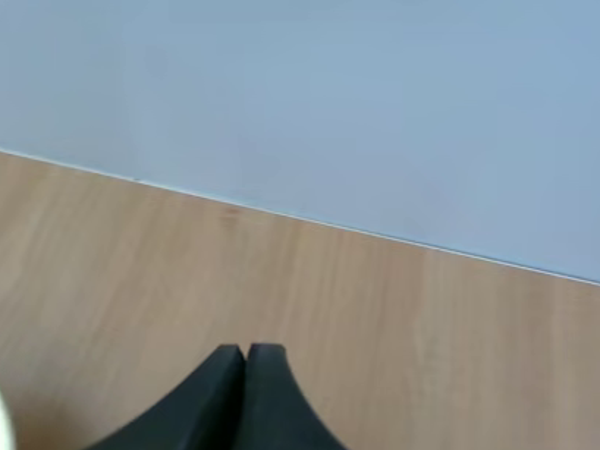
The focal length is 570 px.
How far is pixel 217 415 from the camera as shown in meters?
0.086

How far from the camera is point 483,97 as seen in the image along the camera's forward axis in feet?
0.854

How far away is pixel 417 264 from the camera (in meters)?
0.362

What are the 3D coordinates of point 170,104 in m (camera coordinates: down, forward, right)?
(-0.068, 0.320, -0.073)

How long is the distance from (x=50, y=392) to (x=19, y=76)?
7.18 inches

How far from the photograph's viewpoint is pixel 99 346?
331mm

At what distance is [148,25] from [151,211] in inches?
5.56

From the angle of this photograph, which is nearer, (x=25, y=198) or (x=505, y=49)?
(x=505, y=49)

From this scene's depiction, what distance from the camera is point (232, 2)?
0.828 feet

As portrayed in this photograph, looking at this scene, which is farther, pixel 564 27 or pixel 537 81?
pixel 537 81

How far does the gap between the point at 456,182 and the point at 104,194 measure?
0.765 ft

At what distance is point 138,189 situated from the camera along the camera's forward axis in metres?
0.393

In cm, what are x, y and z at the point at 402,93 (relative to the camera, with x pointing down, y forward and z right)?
(-6.3, 27.0, 4.9)

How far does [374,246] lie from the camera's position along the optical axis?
0.369 metres

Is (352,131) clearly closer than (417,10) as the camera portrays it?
No

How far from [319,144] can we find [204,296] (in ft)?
0.383

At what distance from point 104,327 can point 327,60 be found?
0.660 ft

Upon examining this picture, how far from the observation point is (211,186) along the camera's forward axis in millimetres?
379

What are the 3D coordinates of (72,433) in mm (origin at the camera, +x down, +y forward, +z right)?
(110, 305, -120)

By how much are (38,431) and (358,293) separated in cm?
19.3

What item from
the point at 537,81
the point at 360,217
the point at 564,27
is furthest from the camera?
the point at 360,217

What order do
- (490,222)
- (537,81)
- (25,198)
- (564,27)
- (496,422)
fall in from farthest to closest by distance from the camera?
(25,198) > (490,222) > (496,422) > (537,81) > (564,27)

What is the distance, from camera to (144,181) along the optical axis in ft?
1.291
